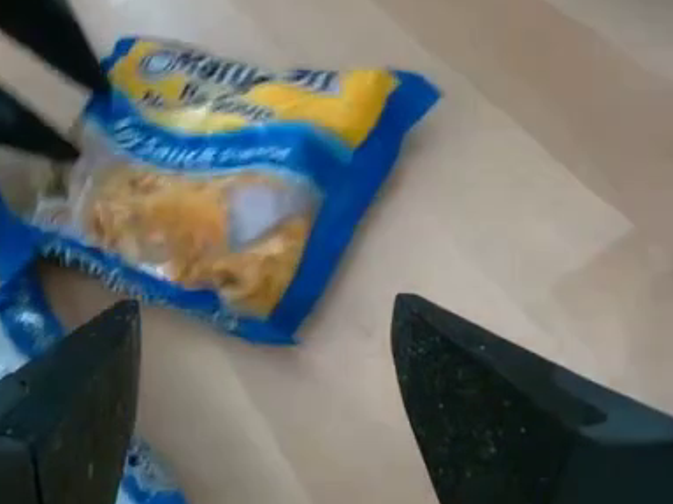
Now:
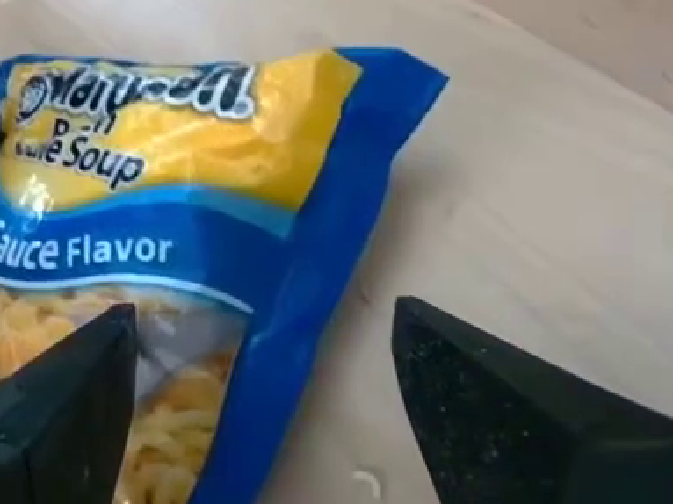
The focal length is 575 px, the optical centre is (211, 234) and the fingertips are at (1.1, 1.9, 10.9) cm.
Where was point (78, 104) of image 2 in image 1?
[207, 75]
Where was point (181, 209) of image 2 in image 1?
[294, 137]
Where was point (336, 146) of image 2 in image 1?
[381, 119]
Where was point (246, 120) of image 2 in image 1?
[335, 98]
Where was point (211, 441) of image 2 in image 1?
[300, 259]
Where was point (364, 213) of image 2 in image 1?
[388, 158]
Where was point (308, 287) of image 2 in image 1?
[354, 192]
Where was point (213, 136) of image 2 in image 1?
[315, 103]
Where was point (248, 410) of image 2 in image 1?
[318, 247]
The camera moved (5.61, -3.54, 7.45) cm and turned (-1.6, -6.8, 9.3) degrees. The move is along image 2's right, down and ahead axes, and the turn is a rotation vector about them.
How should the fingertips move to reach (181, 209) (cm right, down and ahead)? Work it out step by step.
Match in image 1: (294, 137)
Lens distortion: small
With the camera's turn undone = (294, 137) rotated by (1.6, 6.8, -9.3) degrees = (347, 100)
Shift in x = 347 - 181 = 166 px
Pixels from centre = 347 - 211 = 136 px
Depth = (focal length · move right - pixels from centre · move ahead) / shift = (575 · 5.61 - 136 · 7.45) / 166 = (3225.75 - 1013.2) / 166 = 2212.55 / 166 = 13.3 cm
Right of the camera = (x - centre x) · depth / focal length = (181 - 211) · 13.3 / 575 = -0.7 cm
Down from the camera = (y - centre y) · depth / focal length = (209 - 234) · 13.3 / 575 = -0.6 cm
Offset = (right, down, depth) - fingertips = (-0.7, -0.6, 13.3) - (1.1, 1.9, 10.9) = (-1.8, -2.5, 2.4) cm
Between the fingers? no
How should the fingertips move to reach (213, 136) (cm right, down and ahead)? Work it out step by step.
Match in image 1: (315, 103)
Lens distortion: small
With the camera's turn undone = (315, 103) rotated by (1.6, 6.8, -9.3) degrees = (363, 61)
Shift in x = 363 - 213 = 150 px
Pixels from centre = 363 - 211 = 152 px
Depth = (focal length · move right - pixels from centre · move ahead) / shift = (575 · 5.61 - 152 · 7.45) / 150 = (3225.75 - 1132.4) / 150 = 2093.35 / 150 = 14.0 cm
Right of the camera = (x - centre x) · depth / focal length = (213 - 211) · 14.0 / 575 = 0.0 cm
Down from the camera = (y - centre y) · depth / focal length = (136 - 234) · 14.0 / 575 = -2.4 cm
Offset = (right, down, depth) - fingertips = (0.0, -2.4, 14.0) - (1.1, 1.9, 10.9) = (-1.1, -4.3, 3.1) cm
Between the fingers? no
